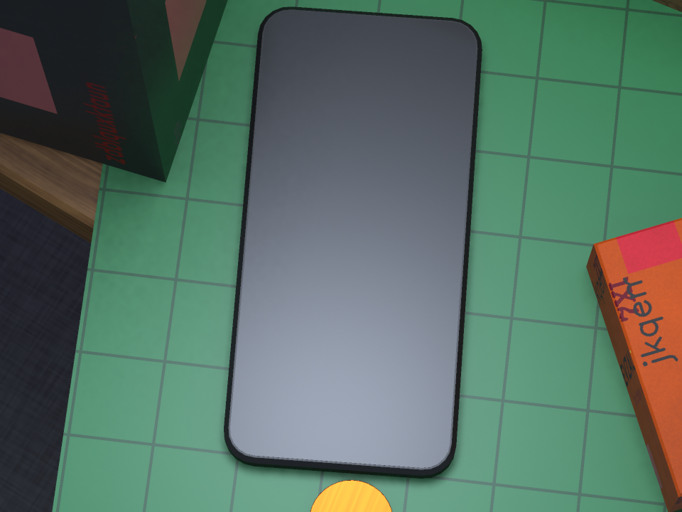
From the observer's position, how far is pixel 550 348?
2.851ft

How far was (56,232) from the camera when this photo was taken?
161.2cm

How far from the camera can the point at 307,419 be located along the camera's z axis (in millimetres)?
855

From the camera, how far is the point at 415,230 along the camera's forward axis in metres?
0.870

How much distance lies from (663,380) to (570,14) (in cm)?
12.9

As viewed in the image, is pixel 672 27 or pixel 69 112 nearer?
pixel 69 112

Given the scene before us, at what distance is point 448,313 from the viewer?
2.833 ft

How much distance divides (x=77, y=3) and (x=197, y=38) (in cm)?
12.4

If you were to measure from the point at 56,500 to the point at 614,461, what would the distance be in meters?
0.168

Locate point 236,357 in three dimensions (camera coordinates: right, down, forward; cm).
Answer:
(-3.1, 3.1, 86.0)

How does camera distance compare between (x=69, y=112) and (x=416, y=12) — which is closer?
(x=69, y=112)

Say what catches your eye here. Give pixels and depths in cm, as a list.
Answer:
- phone (354, 243): 86.9 cm

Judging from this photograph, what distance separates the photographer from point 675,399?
0.836 m

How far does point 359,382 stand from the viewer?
2.815 feet

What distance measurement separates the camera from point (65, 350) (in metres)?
1.595

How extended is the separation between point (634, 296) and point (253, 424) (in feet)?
0.394

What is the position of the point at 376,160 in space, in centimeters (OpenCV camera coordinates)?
(1.1, -2.9, 87.6)
